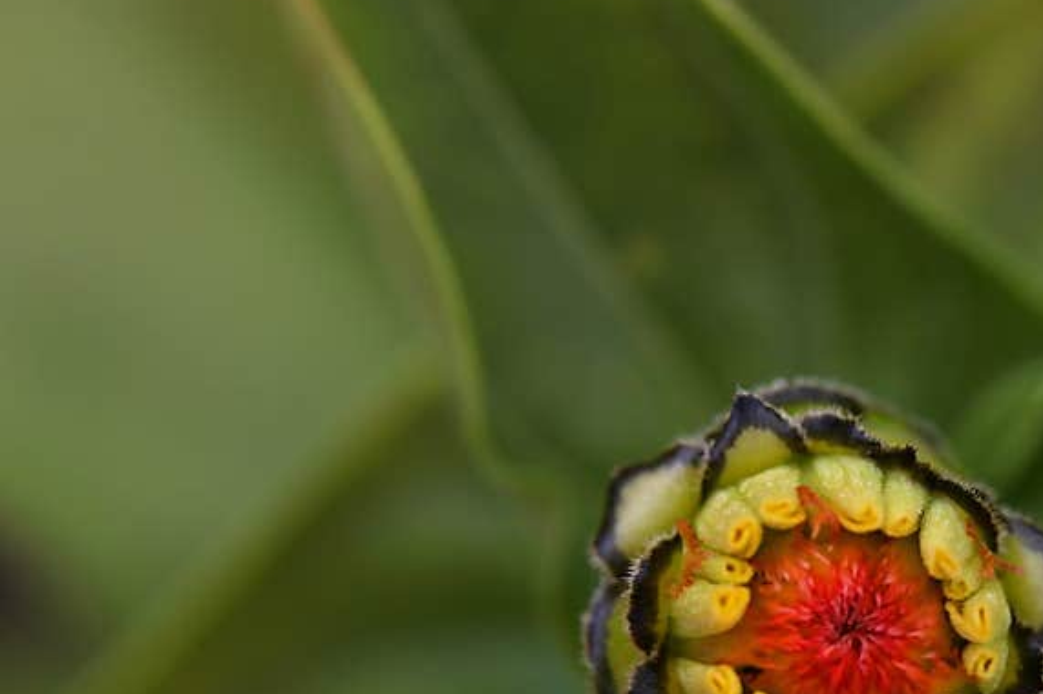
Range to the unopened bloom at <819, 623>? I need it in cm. 10.7cm.
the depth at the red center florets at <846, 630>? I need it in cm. 10.7cm.
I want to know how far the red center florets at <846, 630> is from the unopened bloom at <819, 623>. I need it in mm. 1mm.
